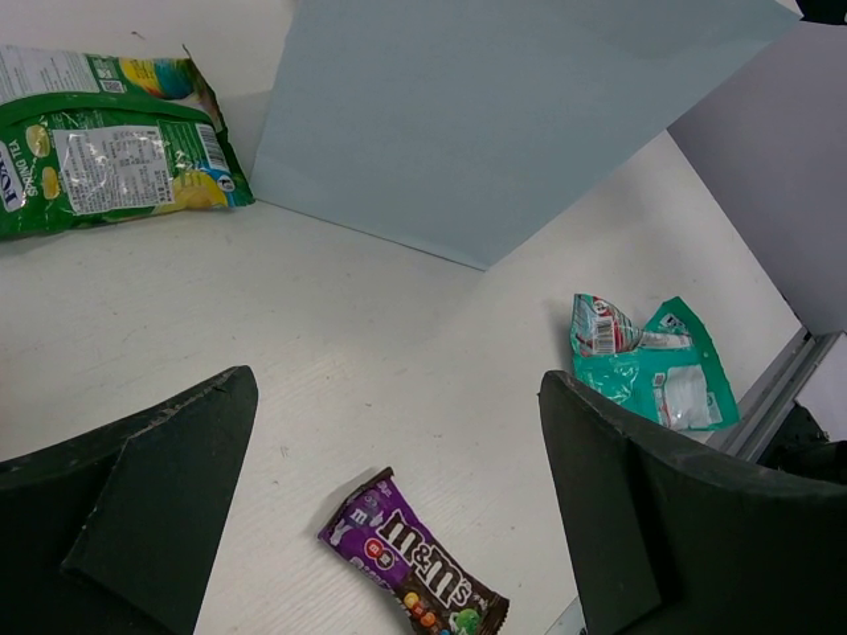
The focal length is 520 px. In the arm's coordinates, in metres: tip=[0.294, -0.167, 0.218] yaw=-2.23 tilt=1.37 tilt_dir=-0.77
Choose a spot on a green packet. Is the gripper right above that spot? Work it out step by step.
Green packet: pixel (110, 139)
Where the gripper would land: (256, 484)
Error right in the image ~ -0.122 m
Error up in the image ~ 0.187 m
Image right, in the arm's axes = (cos(yaw), sin(yaw)) = (cos(-2.23), sin(-2.23)) = (-0.612, -0.790)
Image up, in the arm's axes = (-sin(yaw), cos(yaw)) = (0.790, -0.612)
Move = error right * image right + error up * image up = -0.122 * (-0.612, -0.790) + 0.187 * (0.790, -0.612) = (0.222, -0.018) m
Target = tip + move = (0.294, -0.167) + (0.222, -0.018) = (0.516, -0.185) m
Distance to move = sqrt(0.222**2 + (-0.018)**2) = 0.223 m
Lined up (within 0.02 m)? 0.223 >= 0.02, so no
